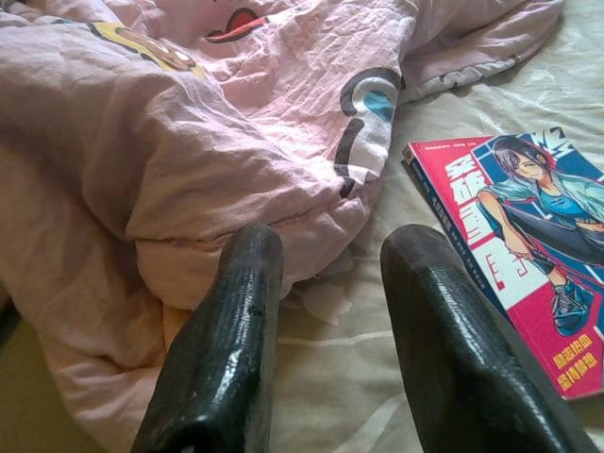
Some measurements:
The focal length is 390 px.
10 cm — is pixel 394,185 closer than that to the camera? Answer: no
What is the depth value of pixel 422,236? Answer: 9.1 cm
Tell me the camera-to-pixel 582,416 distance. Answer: 20.1 cm
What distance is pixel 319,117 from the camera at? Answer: 29.3 cm
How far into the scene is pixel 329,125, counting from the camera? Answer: 28.4 cm
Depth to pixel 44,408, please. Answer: 19.7 cm
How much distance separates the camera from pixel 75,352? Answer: 17.9 cm
